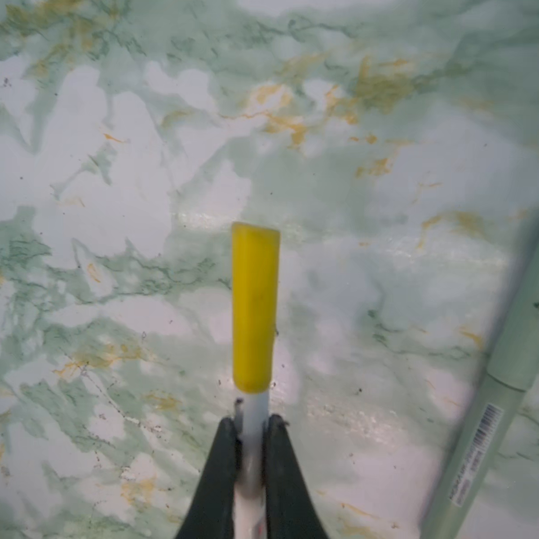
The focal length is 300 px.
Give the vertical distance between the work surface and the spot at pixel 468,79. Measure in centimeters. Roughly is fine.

Its height is 0 cm.

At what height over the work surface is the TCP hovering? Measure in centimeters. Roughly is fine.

I'd estimate 5 cm.

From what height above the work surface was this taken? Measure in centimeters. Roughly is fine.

The camera is at 14 cm.

